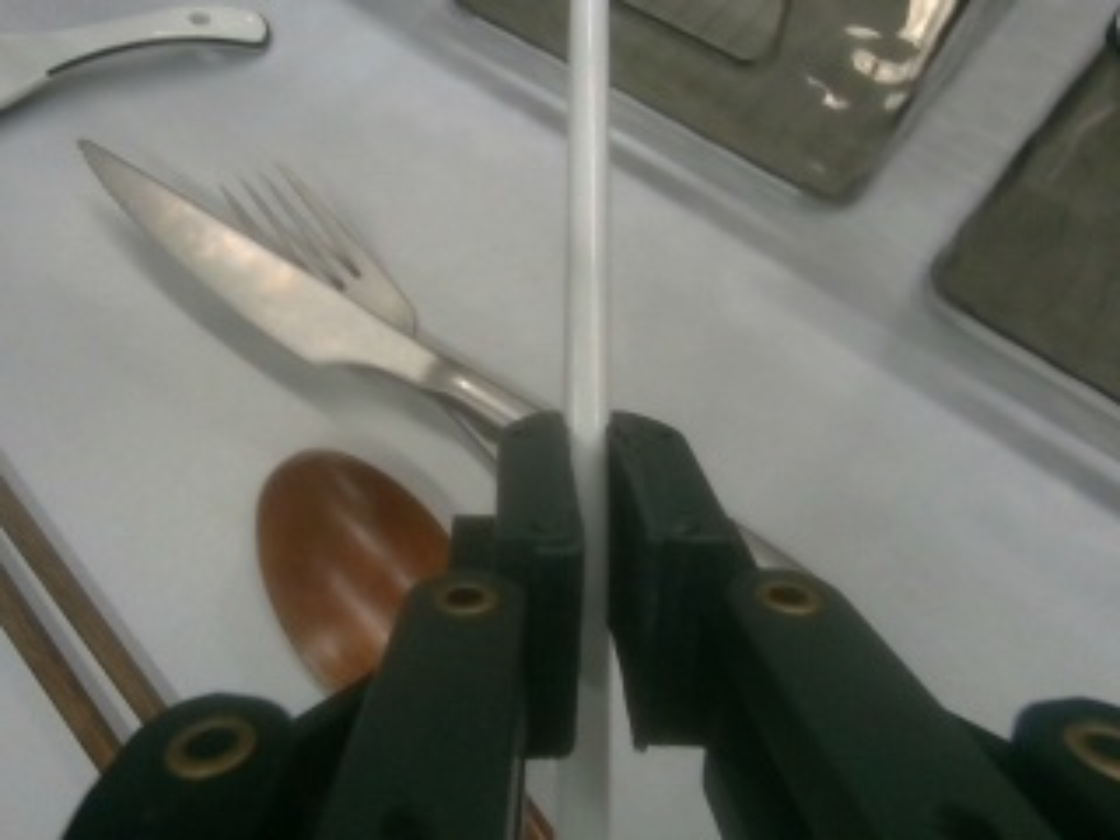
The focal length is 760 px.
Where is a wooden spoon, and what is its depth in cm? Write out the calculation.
Location: (351, 537)
Edge pixels: (283, 630), (388, 476)
Size in the image = sqrt((388 - 283)**2 + (630 - 476)**2) = 186 px
Actual size ~ 4.0 cm
Distance = focal length * actual size / size in the image = 760 * 4.0 / 186 = 16.3 cm
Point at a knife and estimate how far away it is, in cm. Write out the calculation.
Location: (320, 323)
Edge pixels: (274, 333), (307, 279)
Size in the image = sqrt((307 - 274)**2 + (333 - 279)**2) = 63 px
Actual size ~ 1.6 cm
Distance = focal length * actual size / size in the image = 760 * 1.6 / 63 = 19.3 cm
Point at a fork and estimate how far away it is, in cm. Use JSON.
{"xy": [299, 229], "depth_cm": 22.2}
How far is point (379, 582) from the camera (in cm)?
16.6
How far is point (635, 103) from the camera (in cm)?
23.1
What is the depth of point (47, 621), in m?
0.18
